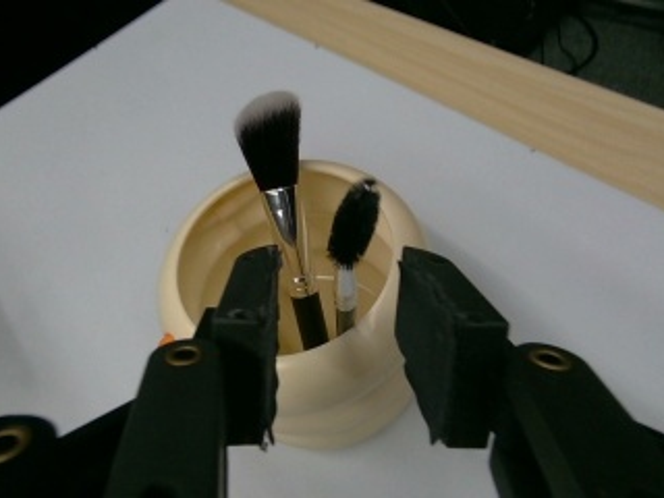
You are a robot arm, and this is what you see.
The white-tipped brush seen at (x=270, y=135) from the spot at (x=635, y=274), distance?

roughly 20.2 cm

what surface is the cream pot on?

It's on a plain white or light grey tabletop.

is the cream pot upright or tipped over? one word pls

Upright

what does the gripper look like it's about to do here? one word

Grasping

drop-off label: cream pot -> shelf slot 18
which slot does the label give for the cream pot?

Shelf slot 18

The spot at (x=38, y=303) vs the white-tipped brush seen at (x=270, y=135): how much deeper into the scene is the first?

roughly 12.6 cm

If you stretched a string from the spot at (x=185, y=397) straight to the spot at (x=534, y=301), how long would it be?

roughly 22.1 cm

